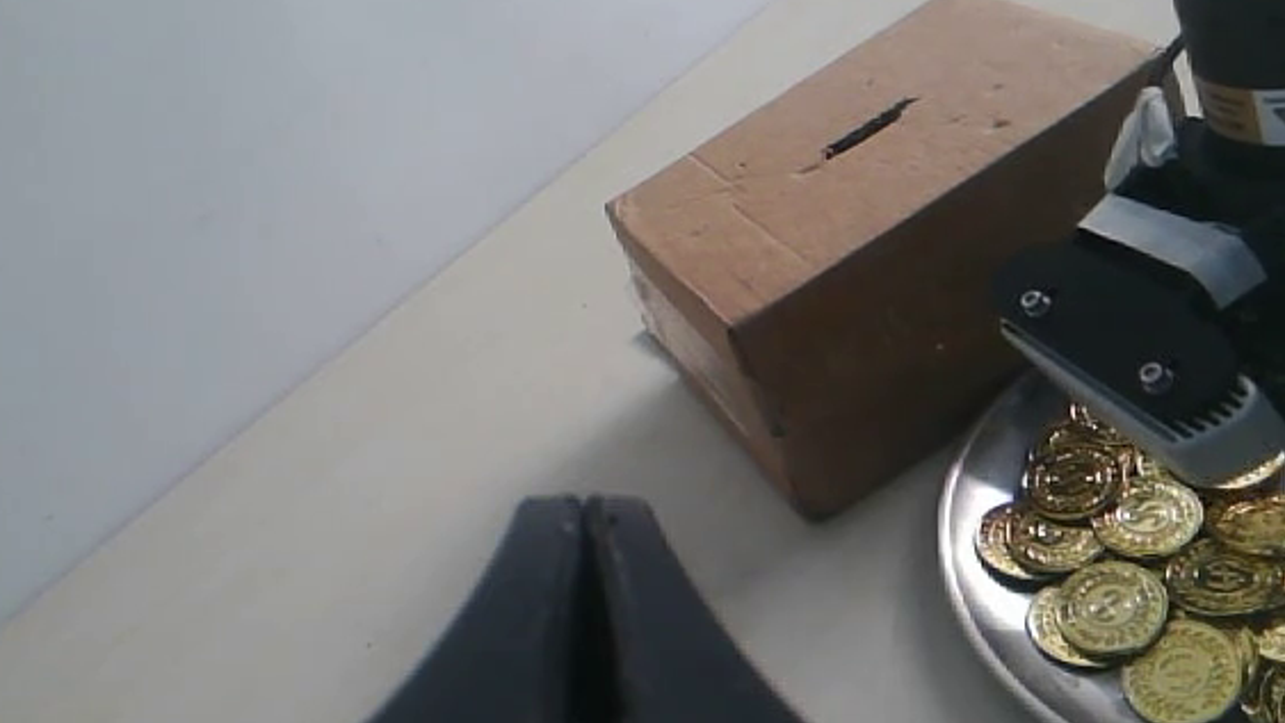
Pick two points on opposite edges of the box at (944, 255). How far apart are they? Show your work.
Physical size ~ 15.5 cm
Edges: (826, 69), (1016, 369)
Size in pixels = sqrt((1016 - 826)**2 + (369 - 69)**2) = 355 px
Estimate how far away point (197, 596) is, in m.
0.594
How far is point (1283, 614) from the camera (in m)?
0.334
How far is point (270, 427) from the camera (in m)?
0.699
